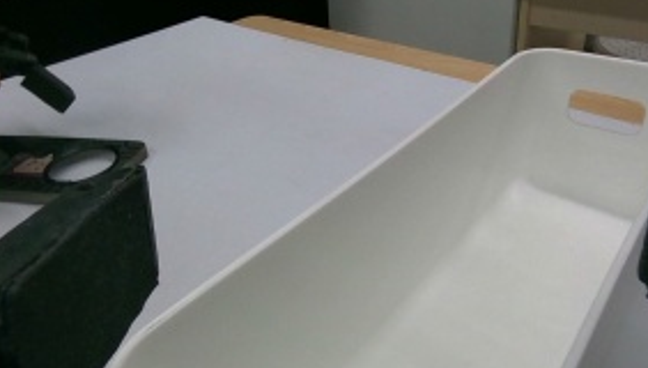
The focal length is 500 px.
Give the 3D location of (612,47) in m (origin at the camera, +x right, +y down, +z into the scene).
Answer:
(1.049, -0.495, 1.724)

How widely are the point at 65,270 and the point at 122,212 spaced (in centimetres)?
1.6

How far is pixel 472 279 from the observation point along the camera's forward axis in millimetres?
263

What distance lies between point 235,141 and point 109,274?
346 millimetres

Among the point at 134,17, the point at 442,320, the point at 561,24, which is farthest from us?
the point at 561,24

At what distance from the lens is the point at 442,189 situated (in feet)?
0.816

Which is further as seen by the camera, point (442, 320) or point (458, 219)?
point (458, 219)

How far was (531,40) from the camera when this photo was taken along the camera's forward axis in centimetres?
149.0

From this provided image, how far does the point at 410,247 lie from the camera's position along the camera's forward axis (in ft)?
0.792

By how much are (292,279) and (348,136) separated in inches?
9.55

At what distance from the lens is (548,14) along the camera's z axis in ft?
4.563

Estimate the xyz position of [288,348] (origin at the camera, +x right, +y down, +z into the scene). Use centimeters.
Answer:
(-1.3, 6.1, 19.2)

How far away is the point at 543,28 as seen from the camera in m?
1.486

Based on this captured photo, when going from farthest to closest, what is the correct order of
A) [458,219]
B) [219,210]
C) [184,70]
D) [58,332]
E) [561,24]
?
[561,24] > [184,70] > [219,210] > [458,219] > [58,332]

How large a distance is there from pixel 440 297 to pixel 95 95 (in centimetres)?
43.7

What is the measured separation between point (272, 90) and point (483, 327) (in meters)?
0.336

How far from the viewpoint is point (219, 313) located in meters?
0.159

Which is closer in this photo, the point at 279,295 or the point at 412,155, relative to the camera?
the point at 279,295

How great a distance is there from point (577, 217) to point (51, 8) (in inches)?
42.65

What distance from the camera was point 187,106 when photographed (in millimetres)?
491

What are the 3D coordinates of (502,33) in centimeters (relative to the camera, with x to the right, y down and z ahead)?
(55.6, -46.9, 150.0)

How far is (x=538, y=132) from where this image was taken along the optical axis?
0.299 meters

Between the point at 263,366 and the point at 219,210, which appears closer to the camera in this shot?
the point at 263,366
